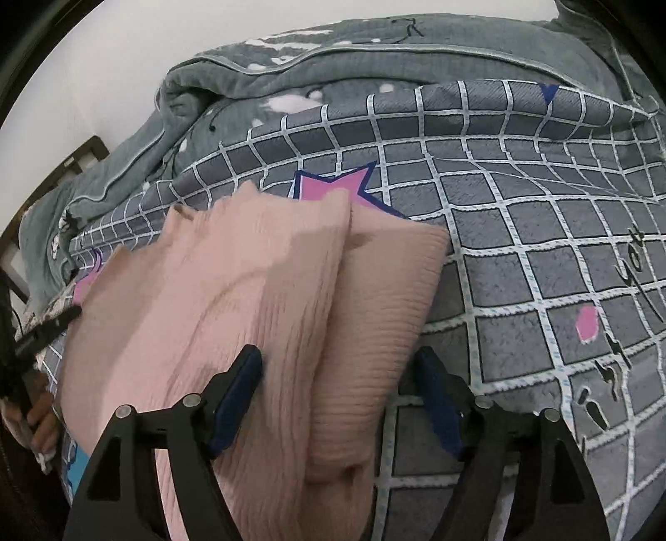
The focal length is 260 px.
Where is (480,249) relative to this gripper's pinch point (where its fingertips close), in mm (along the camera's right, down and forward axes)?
(82, -56, 3)

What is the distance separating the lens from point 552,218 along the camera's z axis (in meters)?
0.123

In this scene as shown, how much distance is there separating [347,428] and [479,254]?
0.114m

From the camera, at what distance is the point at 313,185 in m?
0.220

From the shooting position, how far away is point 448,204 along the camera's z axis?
158 mm

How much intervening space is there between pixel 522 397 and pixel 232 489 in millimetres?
122

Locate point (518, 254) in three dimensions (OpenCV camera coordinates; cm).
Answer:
(10.5, -1.7, 12.2)

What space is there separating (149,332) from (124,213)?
0.280m

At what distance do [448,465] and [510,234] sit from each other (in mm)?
132

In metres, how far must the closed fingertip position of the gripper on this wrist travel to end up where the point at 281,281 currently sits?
0.049

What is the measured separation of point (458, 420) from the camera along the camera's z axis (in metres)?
0.064

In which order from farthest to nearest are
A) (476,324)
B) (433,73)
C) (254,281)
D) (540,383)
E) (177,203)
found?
(177,203) > (433,73) > (254,281) > (476,324) > (540,383)

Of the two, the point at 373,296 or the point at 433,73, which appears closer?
the point at 373,296

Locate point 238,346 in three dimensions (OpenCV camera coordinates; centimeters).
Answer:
(-4.8, 3.1, 11.5)

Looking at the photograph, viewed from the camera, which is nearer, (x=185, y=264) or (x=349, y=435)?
(x=349, y=435)

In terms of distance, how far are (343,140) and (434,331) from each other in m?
0.197

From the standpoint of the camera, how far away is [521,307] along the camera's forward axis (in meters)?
0.105

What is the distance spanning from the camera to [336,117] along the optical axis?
7.76 inches

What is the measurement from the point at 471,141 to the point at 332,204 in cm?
16.0

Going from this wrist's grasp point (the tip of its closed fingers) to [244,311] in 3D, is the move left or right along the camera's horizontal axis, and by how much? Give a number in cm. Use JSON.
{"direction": "left", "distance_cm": 5.0}

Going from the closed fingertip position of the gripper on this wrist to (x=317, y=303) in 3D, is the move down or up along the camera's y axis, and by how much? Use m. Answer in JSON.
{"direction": "up", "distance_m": 0.028}

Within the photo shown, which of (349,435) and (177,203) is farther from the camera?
(177,203)

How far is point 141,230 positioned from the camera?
30.5 centimetres

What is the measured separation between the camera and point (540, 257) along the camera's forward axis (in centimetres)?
11.5

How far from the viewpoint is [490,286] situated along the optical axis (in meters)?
0.118

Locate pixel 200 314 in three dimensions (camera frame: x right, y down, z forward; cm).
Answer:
(-8.3, 1.9, 13.9)

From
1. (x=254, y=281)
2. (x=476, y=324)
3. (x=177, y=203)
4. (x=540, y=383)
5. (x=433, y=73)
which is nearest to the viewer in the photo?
(x=540, y=383)
